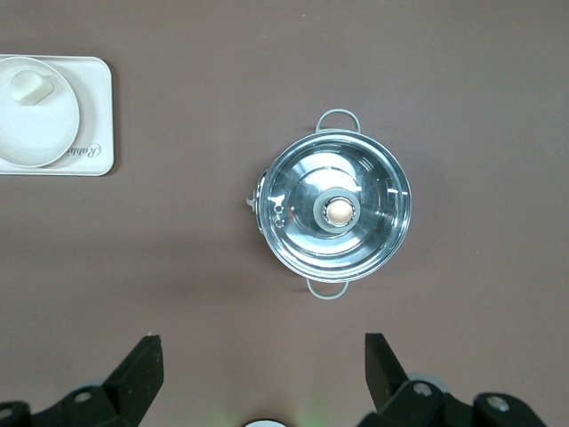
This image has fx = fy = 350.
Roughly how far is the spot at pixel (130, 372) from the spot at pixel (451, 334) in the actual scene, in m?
Roughly 0.727 m.
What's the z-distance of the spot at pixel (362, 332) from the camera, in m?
About 0.700 m from the camera.
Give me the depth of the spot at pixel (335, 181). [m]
Approximately 0.635 m.
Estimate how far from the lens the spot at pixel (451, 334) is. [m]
The depth is 0.701 m.
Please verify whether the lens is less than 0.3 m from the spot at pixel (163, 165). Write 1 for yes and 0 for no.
0
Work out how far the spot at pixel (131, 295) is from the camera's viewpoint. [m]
Estimated at 0.690 m.
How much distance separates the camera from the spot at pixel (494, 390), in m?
Around 0.714 m.
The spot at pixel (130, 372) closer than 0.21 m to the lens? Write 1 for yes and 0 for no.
1
